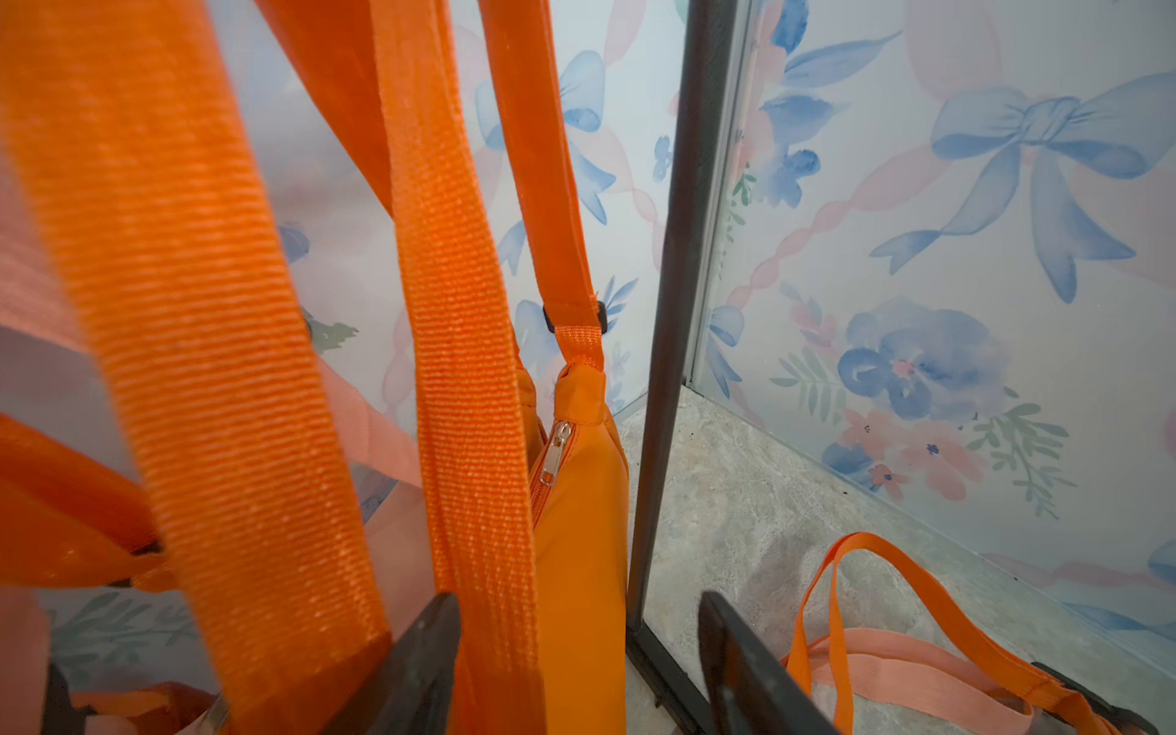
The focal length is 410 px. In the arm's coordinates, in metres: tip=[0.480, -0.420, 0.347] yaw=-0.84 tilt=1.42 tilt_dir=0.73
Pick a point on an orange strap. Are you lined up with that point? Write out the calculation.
Orange strap: at (120, 126)
Where the gripper would land if lowered vertically: below the image
Gap right in the image ≈ -0.054 m
Gap up in the image ≈ 0.009 m
Image right, in the arm's axes = (cos(yaw), sin(yaw)) = (cos(-0.84), sin(-0.84)) = (0.667, -0.745)
Image up, in the arm's axes = (-sin(yaw), cos(yaw)) = (0.745, 0.667)
Move = gap right × image right + gap up × image up = -0.054 × (0.667, -0.745) + 0.009 × (0.745, 0.667) = (-0.029, 0.046) m
New position = tip + move = (0.480, -0.420) + (-0.029, 0.046) = (0.451, -0.374) m
Length of the move = √((-0.029)² + 0.046²) = 0.054 m
Lined up (within 0.02 m)? 0.054 ≥ 0.02, so no
